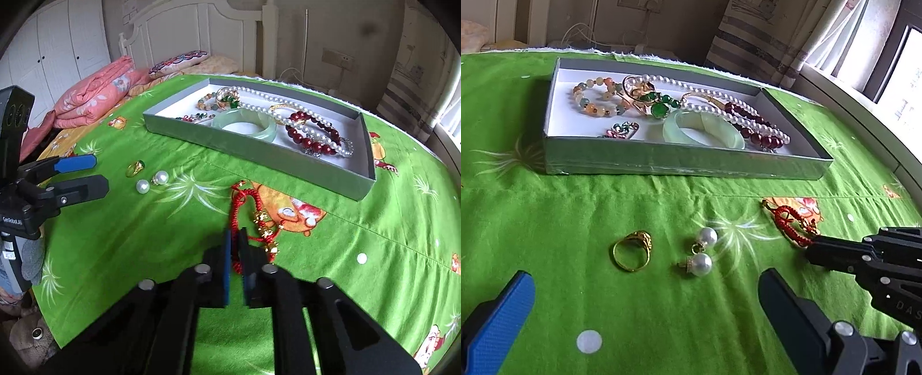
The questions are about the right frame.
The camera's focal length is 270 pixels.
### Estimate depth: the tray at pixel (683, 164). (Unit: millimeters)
208

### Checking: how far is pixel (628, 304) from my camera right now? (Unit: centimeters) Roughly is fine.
13

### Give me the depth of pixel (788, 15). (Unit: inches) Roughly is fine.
28

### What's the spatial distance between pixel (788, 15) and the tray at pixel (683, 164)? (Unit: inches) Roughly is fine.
32

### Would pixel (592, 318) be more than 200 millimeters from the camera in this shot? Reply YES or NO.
NO.

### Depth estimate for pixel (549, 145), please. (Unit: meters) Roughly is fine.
0.15

